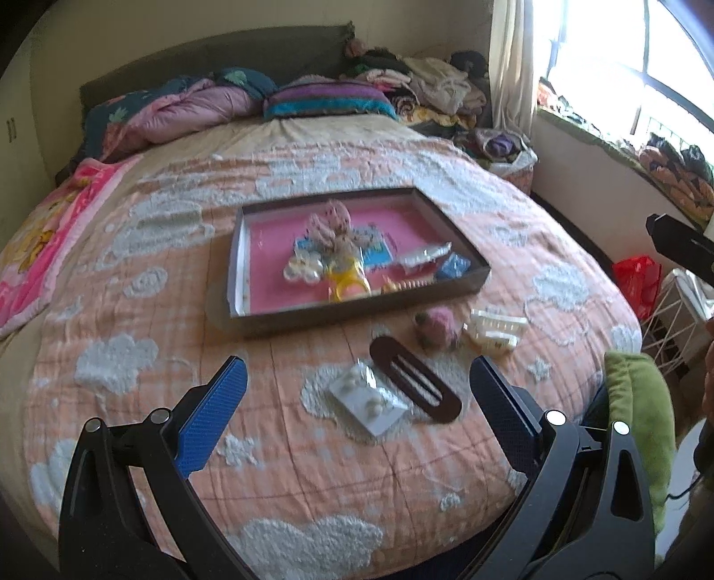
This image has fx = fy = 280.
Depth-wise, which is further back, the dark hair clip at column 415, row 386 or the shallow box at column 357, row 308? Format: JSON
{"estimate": "shallow box"}

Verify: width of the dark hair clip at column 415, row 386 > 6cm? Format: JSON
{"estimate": false}

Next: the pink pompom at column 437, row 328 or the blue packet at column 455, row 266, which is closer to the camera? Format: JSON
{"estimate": "pink pompom"}

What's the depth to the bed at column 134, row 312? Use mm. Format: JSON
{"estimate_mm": 273}

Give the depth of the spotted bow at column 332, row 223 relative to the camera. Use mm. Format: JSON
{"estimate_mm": 367}

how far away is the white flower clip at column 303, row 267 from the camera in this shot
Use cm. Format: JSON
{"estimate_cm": 31.1}

